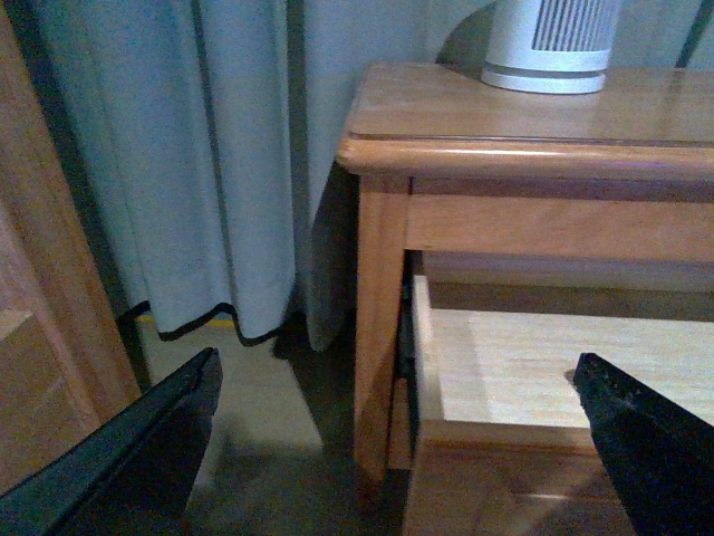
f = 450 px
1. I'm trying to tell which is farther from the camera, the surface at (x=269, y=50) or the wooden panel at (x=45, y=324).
The surface at (x=269, y=50) lies farther out.
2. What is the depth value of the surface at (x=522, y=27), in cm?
Approximately 43.2 cm.
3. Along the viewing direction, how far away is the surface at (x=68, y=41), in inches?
The depth is 23.9 in.
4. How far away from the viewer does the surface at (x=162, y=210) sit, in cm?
Approximately 68.3 cm.
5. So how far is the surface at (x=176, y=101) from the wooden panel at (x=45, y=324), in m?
~0.393 m
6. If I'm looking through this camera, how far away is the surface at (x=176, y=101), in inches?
24.9 in, roughly.
